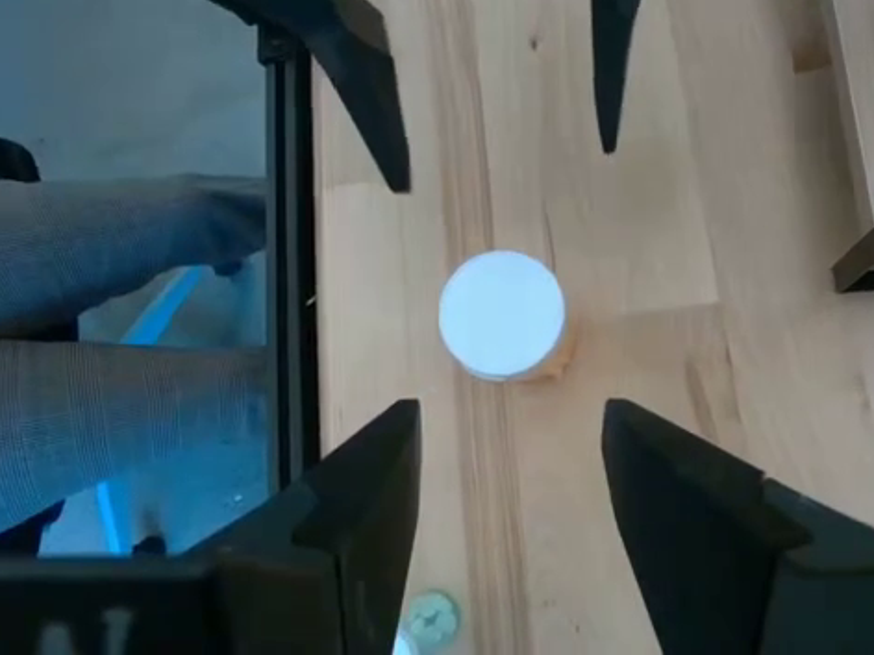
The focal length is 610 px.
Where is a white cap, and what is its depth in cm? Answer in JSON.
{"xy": [502, 306], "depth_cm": 21.3}
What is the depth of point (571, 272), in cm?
27.4
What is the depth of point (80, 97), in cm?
163.6
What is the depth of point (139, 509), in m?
1.282
